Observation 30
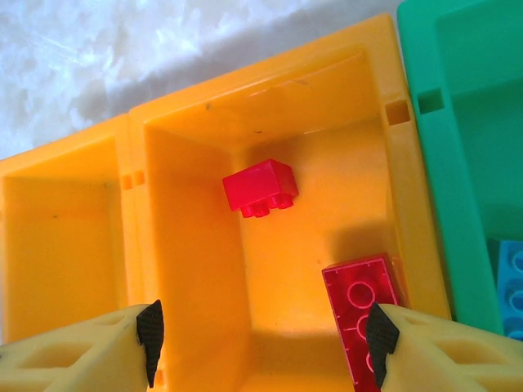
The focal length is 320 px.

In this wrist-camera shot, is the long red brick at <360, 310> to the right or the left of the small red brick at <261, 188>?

right

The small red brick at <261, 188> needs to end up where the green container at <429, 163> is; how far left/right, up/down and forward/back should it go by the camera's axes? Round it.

2 in right / 0 in up / 3 in back

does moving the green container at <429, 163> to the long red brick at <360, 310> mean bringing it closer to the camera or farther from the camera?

farther

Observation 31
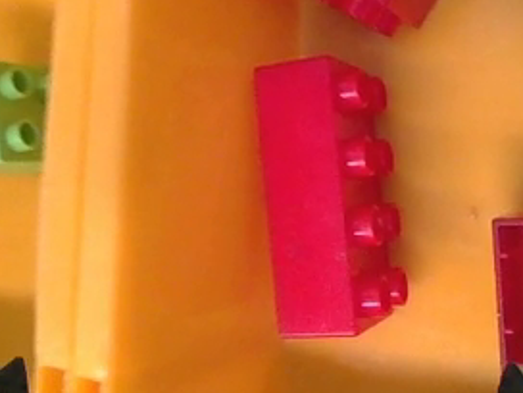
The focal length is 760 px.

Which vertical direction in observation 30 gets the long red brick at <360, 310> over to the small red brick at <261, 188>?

up

